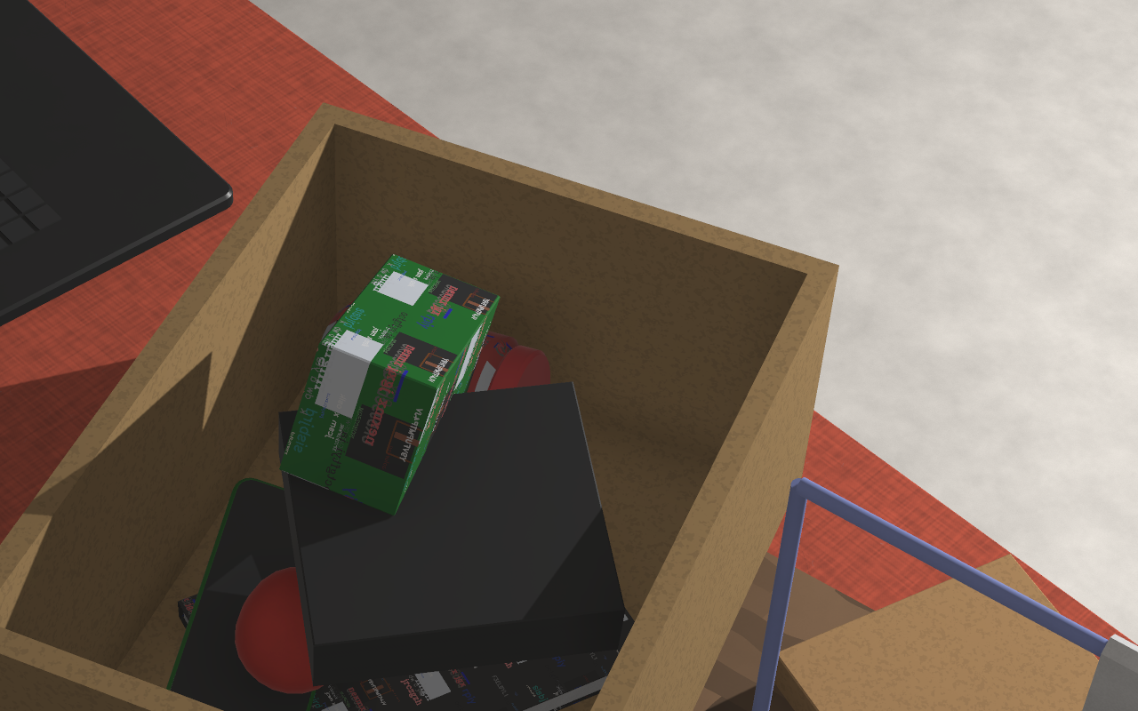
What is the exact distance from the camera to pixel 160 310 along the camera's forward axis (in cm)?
158.8

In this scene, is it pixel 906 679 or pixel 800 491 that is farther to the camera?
pixel 906 679

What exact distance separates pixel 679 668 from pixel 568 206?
0.874 ft

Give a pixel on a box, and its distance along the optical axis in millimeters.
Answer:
[387, 382], 1276 millimeters

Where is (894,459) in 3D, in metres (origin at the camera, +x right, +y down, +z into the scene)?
(0.299, 0.096, 2.447)

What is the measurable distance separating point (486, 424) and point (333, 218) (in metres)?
0.220

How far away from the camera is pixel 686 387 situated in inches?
58.70

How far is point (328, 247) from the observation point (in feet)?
4.960

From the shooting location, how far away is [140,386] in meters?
1.316

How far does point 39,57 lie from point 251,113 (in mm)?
143

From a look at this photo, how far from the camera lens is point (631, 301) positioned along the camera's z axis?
1461mm

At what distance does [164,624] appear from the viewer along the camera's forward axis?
4.673 feet

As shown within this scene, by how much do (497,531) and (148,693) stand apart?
20.0 centimetres

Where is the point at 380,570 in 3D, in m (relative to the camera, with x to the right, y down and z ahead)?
(-0.091, 0.103, 1.283)

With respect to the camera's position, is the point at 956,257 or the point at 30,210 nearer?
the point at 30,210

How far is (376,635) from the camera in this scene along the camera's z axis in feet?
4.139

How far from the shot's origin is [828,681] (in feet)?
4.575
